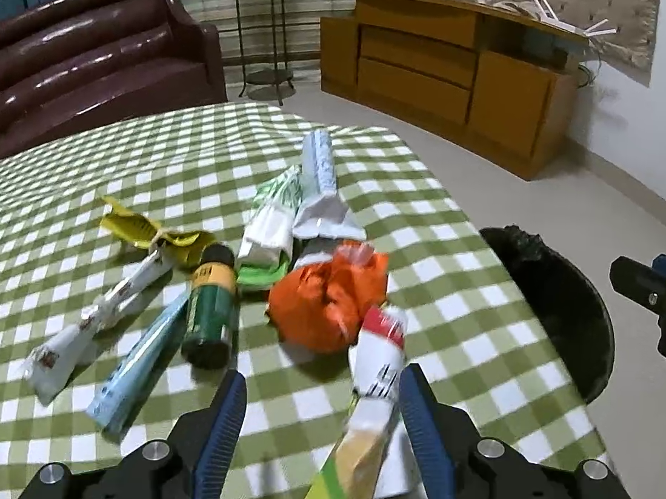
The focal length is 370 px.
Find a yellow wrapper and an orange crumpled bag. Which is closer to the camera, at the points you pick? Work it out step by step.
Yellow wrapper: pixel (146, 233), depth ≈ 21.3 cm
Orange crumpled bag: pixel (329, 297), depth ≈ 15.4 cm
Comparison: 15.4 < 21.3
Closer to the camera: orange crumpled bag
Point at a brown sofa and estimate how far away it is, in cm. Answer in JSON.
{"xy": [56, 60], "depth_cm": 138.6}
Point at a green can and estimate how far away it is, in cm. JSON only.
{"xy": [210, 303], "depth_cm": 16.5}
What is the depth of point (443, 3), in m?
1.102
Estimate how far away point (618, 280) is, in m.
0.142
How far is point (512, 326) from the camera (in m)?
0.174
